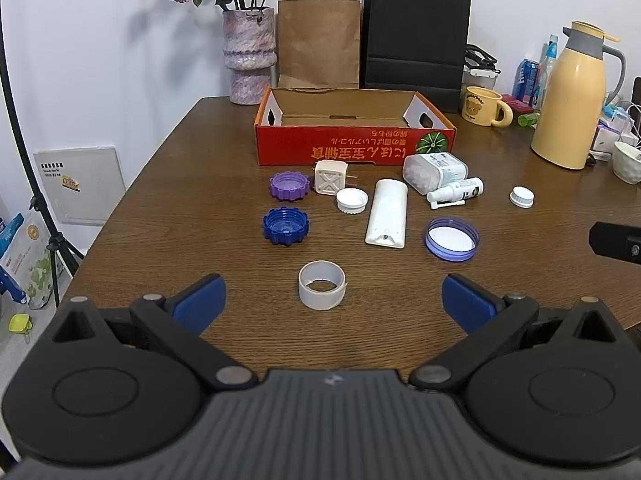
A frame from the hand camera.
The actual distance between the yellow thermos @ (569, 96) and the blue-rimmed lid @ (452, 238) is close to 43.8 centimeters.
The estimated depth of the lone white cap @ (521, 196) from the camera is 47.7 centimeters.
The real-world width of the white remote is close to 4.6 centimeters.
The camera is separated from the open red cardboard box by 54.4 centimeters.
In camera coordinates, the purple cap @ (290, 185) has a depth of 46.7 centimeters.
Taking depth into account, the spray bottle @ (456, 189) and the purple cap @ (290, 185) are 23.6 centimeters apart.
